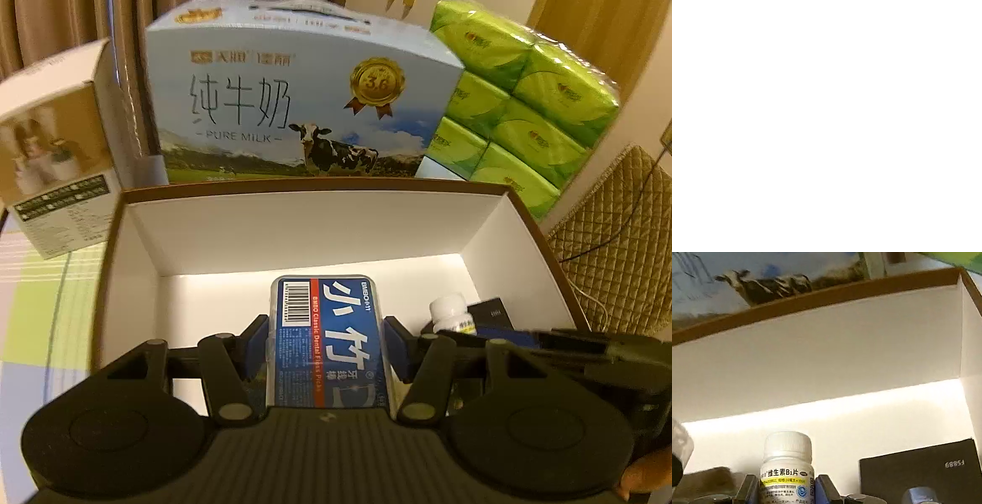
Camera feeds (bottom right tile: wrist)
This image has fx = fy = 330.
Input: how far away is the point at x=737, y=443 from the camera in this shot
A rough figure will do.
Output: 306 mm
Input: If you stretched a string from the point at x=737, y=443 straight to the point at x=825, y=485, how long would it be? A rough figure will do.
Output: 204 mm
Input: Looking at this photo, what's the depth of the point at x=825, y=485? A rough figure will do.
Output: 122 mm
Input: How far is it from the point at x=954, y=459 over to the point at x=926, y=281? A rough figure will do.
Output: 116 mm
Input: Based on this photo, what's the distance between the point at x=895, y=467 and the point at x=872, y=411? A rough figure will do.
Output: 88 mm
